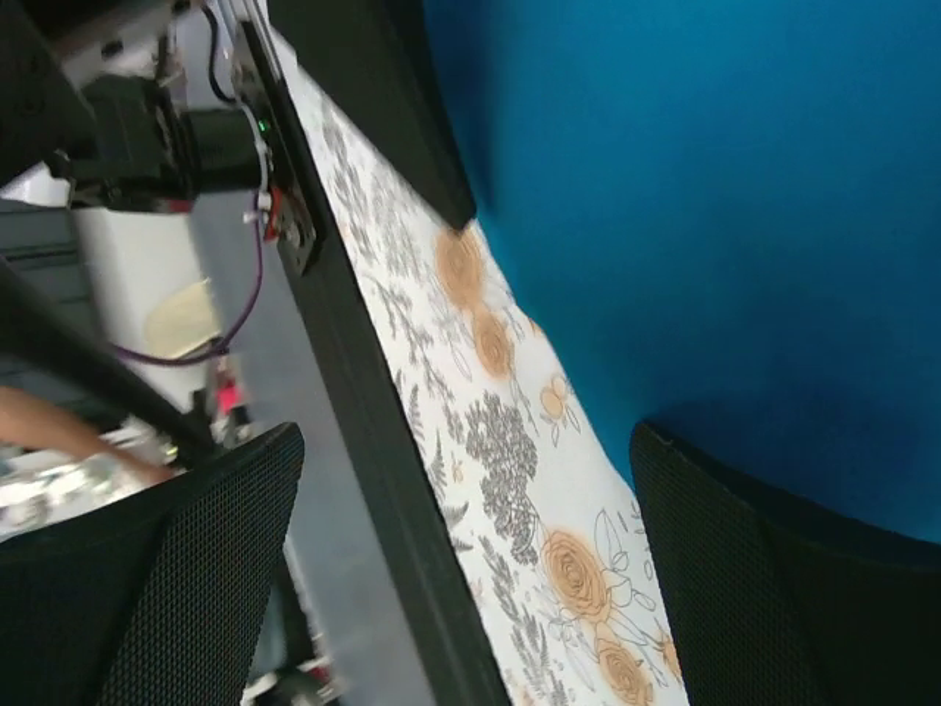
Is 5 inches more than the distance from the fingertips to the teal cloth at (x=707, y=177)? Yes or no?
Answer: yes
